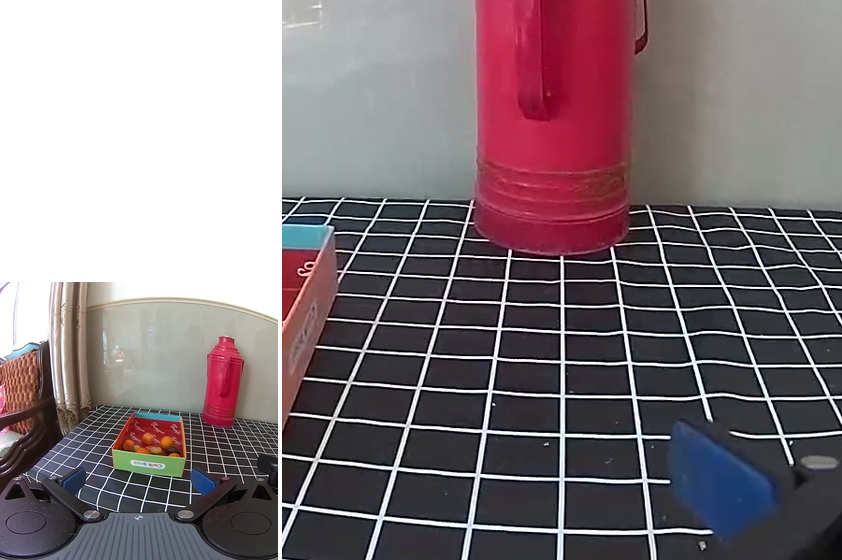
Operator: If I'm looking through this camera, how far away is the spot at pixel (787, 357) in mm?
Robot: The spot at pixel (787, 357) sits about 488 mm away.
Operator: Range to the spot at pixel (724, 129) in mm?
Robot: About 721 mm from the camera.
Operator: For this image, determine the depth of the spot at pixel (658, 156). Report lengths in mm.
Robot: About 732 mm from the camera.
Operator: From the camera, how far is the spot at pixel (465, 524) in mm?
Robot: Looks like 334 mm.
Operator: From the camera, how far is the spot at pixel (836, 480) in mm?
Robot: It's 87 mm away.
